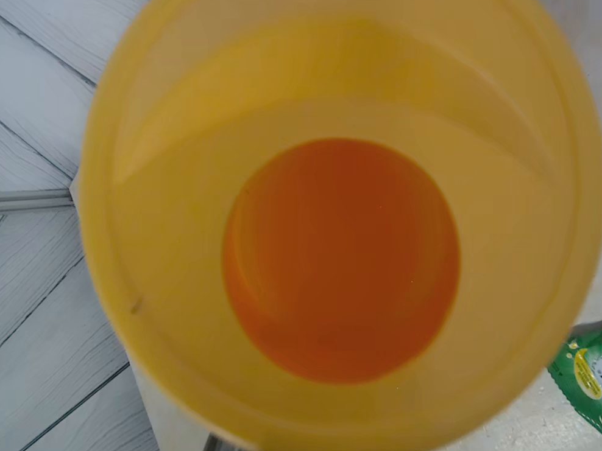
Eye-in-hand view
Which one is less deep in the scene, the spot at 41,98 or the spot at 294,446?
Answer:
spot at 294,446
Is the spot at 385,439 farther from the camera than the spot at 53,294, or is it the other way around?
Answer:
spot at 53,294
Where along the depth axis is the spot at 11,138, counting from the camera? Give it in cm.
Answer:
72.6
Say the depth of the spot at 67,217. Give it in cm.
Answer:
84.3
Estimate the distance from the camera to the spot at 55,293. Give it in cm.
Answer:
78.8
